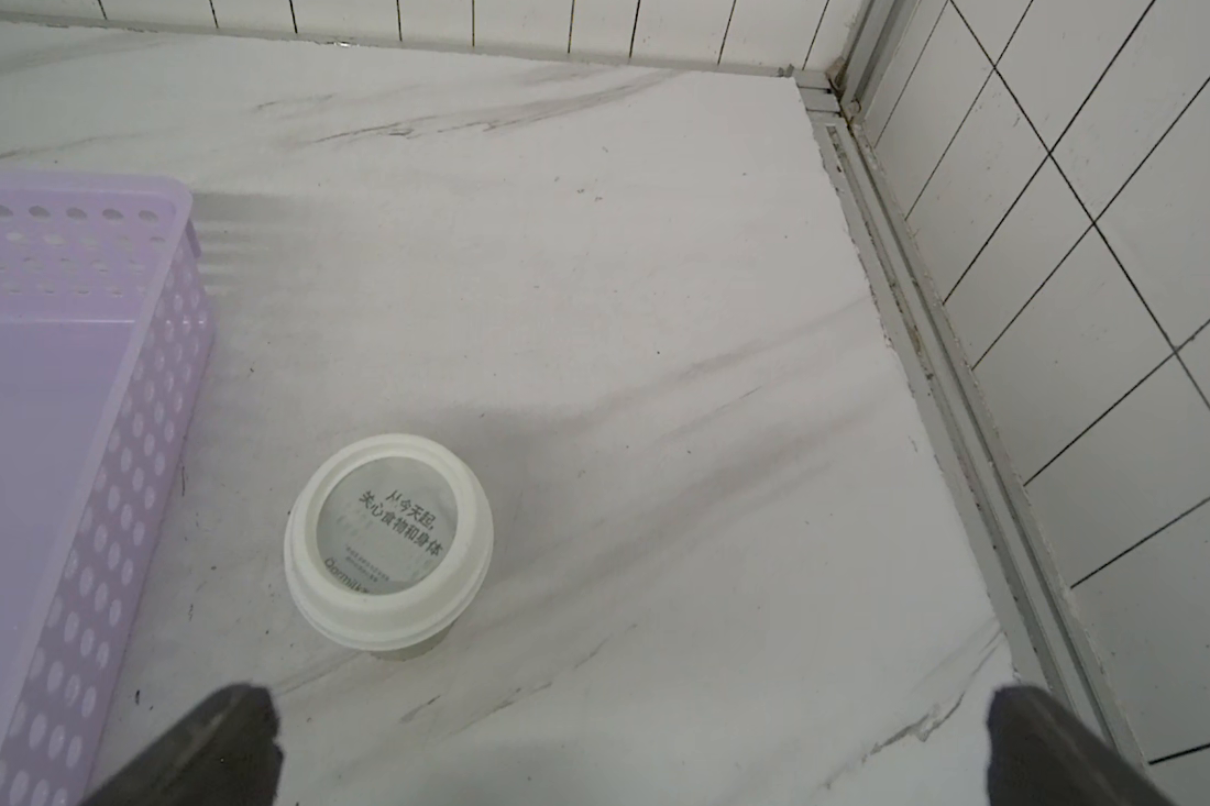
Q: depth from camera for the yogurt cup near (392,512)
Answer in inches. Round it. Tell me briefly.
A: The yogurt cup near (392,512) appears at a camera distance of 11in.
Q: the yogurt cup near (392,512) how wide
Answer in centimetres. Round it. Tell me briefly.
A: The width of the yogurt cup near (392,512) is 7cm.
